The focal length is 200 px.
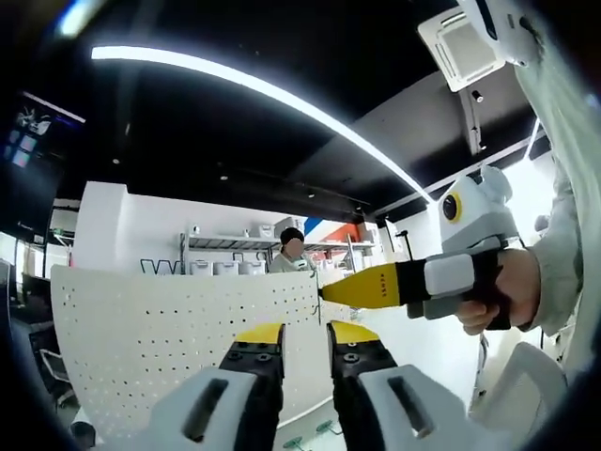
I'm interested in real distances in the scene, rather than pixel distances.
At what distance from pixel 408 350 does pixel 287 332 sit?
522 mm

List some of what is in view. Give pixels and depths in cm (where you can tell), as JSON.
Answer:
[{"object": "pale sleeve", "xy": [563, 169]}, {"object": "person", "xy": [291, 252], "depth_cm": 182.0}, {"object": "white perforated panel", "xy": [160, 329], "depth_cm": 23.0}]

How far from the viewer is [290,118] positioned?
2.195 m

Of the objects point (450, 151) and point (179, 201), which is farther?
point (450, 151)

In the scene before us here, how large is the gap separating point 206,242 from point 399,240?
244.2 cm

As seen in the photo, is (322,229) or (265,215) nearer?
(265,215)

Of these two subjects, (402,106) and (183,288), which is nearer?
(183,288)

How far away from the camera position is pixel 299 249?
1.843 m

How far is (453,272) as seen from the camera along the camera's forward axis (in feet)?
0.288

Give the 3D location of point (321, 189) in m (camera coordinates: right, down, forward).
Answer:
(0.343, -0.815, 3.939)

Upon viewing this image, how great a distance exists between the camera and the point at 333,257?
4.273 meters

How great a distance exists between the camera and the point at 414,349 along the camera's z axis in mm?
558

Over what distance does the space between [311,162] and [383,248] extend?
10.488 feet

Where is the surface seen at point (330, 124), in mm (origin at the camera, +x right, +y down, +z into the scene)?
(259, -1069, 1810)

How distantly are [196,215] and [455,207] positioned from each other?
3127 millimetres

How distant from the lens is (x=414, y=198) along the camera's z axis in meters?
4.975

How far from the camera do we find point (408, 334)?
0.756 meters

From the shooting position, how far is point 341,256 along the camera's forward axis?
14.163 ft
